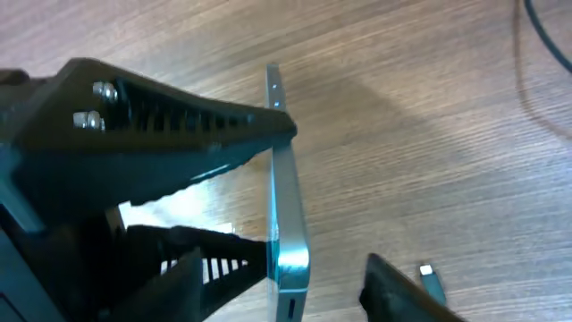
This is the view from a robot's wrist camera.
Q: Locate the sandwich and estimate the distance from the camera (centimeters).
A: Not in frame
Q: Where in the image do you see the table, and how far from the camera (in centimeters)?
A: (428, 134), 23.7 cm
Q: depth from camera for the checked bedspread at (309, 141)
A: Not in this picture
